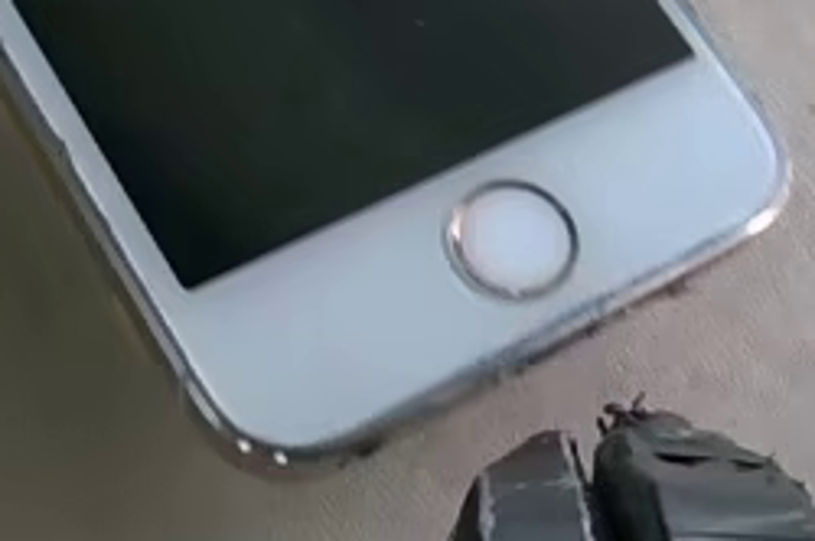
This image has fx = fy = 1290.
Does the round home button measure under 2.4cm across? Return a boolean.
true

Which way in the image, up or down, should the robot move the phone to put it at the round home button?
down

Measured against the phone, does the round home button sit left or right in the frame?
right

